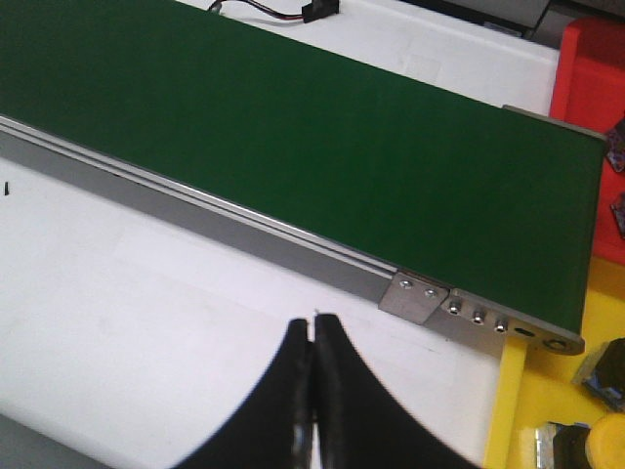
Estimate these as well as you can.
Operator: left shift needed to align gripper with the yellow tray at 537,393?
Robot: No
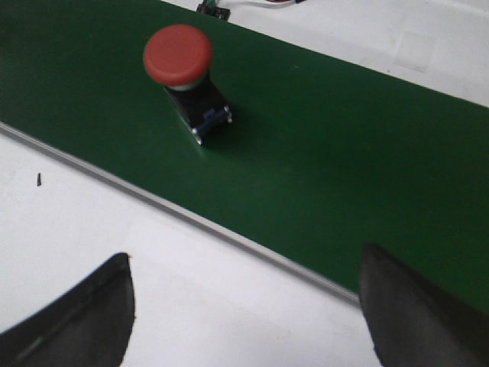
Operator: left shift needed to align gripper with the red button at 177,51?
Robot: Yes
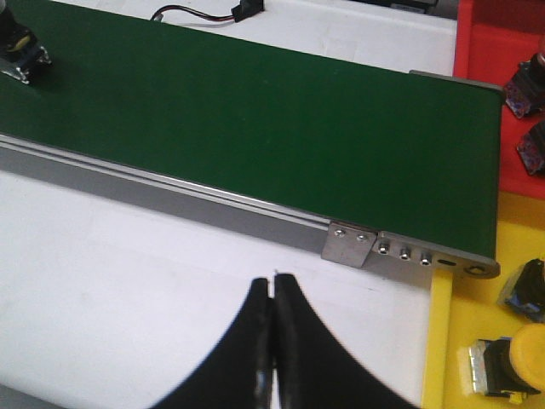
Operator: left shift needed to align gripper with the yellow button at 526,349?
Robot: No
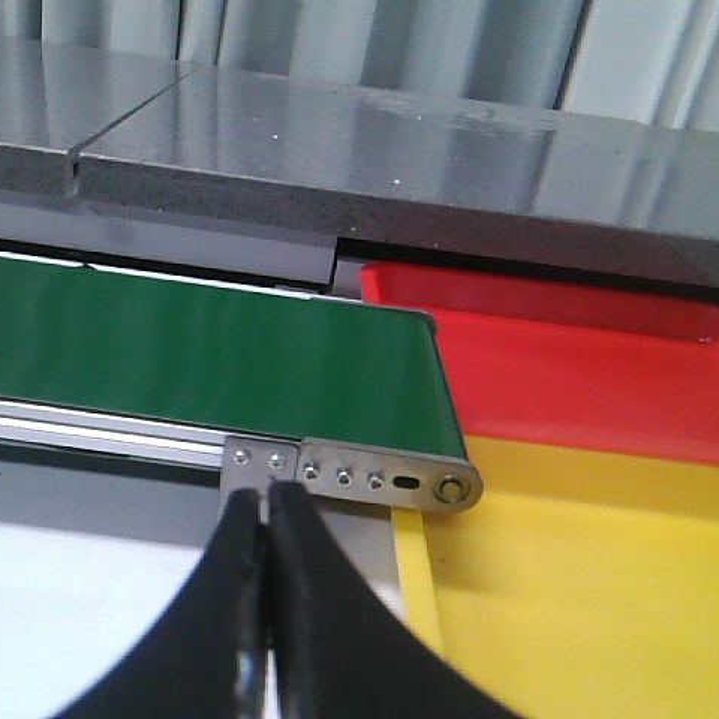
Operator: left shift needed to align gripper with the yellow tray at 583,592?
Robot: No
